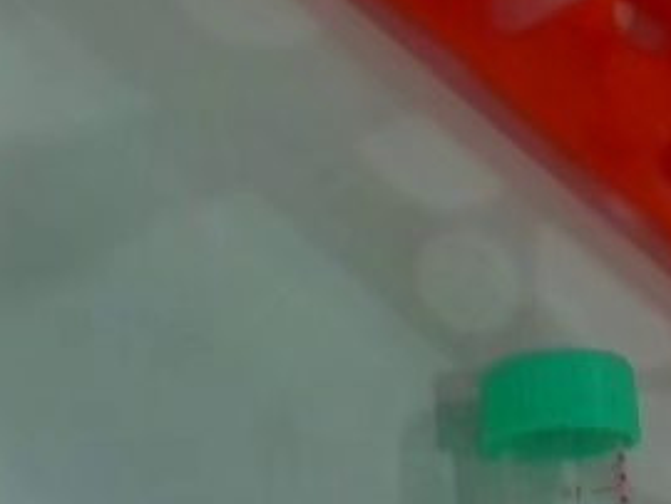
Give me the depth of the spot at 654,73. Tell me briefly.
Approximately 23.5 centimetres.
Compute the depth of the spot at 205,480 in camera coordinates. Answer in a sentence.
The depth is 19.1 centimetres.
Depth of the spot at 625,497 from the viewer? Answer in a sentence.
Its depth is about 21.4 centimetres.
